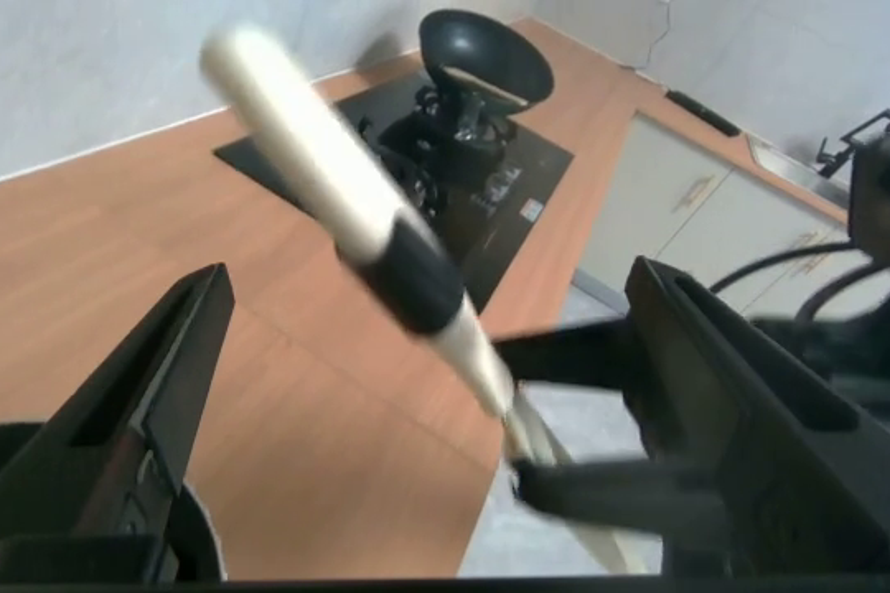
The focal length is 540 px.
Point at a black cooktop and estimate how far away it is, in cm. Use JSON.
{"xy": [483, 224], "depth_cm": 80.6}
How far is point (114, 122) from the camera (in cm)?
60.8
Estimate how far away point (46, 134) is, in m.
0.540
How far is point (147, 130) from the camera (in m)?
0.660
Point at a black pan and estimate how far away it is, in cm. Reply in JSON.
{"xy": [468, 43], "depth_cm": 108.5}
